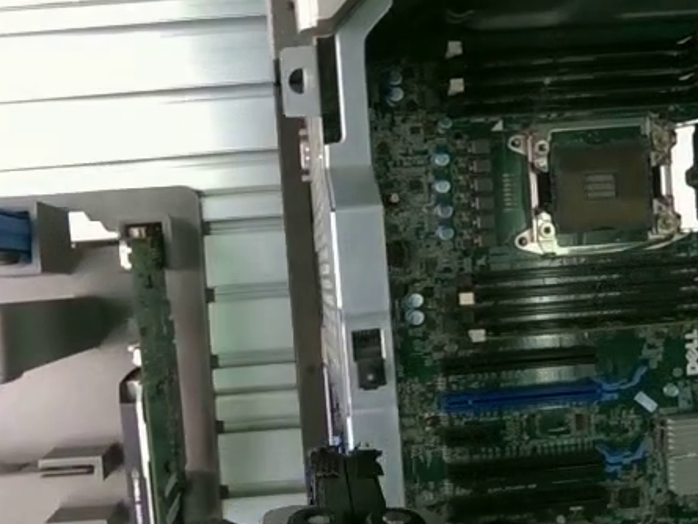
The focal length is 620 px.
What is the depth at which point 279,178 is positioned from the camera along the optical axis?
0.352 m

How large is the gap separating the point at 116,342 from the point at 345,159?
20.9 cm

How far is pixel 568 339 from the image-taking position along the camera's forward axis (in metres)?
0.359

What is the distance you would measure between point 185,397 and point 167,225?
0.348 ft

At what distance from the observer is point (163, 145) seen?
0.361 m

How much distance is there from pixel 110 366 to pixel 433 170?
219 mm

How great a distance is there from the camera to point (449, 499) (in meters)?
0.353

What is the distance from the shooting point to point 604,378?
0.359m

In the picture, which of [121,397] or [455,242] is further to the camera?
[455,242]

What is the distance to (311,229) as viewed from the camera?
1.147ft

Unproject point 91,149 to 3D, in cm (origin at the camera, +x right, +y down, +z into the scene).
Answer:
(-15.2, -6.6, 35.8)

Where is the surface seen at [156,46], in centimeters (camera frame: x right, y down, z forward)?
(-11.4, -12.7, 36.1)

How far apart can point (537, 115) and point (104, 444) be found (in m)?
0.314

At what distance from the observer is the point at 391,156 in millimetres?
354

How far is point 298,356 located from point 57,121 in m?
0.199

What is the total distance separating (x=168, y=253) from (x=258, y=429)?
0.120m

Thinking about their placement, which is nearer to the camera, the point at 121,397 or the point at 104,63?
the point at 121,397

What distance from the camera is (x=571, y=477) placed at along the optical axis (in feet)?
1.176

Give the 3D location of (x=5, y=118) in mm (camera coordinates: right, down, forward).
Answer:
(-203, -85, 354)

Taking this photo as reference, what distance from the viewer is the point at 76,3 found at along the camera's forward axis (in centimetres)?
35.8
